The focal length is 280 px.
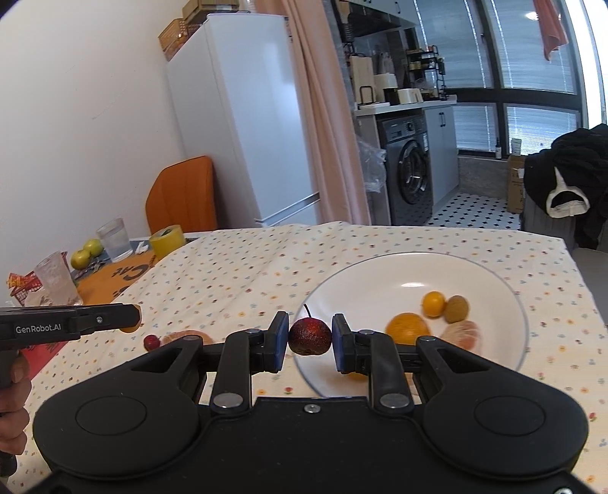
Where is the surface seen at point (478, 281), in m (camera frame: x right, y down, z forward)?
(0.167, 0.030, 0.248)

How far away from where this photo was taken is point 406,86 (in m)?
2.25

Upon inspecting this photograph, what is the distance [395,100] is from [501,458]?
2.04m

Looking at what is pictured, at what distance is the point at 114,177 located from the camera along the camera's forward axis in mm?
1077

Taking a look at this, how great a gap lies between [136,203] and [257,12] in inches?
43.29

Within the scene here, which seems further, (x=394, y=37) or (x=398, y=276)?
(x=394, y=37)

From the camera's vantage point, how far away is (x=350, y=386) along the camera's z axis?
20.3 cm

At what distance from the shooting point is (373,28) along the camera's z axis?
1.64m

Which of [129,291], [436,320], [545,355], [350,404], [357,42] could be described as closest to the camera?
[350,404]

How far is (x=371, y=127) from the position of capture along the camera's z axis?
144.3cm

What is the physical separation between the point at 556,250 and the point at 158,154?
1.52m

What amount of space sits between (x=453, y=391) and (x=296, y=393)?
0.642ft

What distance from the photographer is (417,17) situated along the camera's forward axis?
1.80 m

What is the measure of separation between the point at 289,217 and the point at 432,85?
2082mm

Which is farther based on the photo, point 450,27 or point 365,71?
point 450,27

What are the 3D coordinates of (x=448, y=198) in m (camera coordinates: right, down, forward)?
(1.212, -0.470, 2.289)

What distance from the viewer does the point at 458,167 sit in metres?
2.32

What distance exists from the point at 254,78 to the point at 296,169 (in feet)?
1.38

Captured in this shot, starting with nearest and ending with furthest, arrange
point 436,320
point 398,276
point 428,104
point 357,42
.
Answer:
point 436,320 → point 398,276 → point 428,104 → point 357,42

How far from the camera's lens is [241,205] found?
110.8cm

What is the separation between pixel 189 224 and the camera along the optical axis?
120.4 centimetres

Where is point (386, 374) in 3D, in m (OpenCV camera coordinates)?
(0.019, 0.033, 0.068)

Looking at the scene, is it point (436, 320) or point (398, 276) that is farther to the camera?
point (398, 276)
